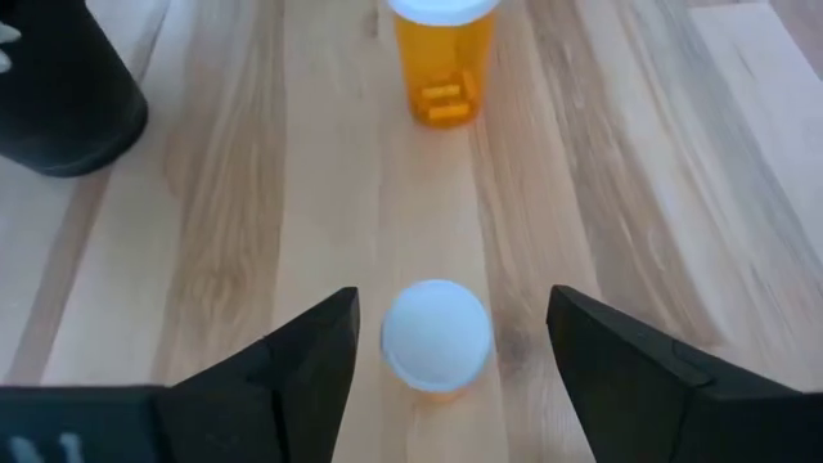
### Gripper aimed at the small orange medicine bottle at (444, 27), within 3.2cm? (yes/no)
No.

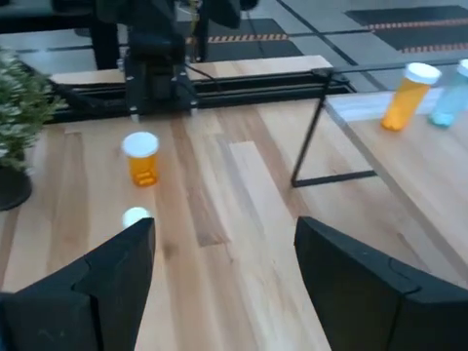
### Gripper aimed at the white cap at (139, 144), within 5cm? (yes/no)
No.

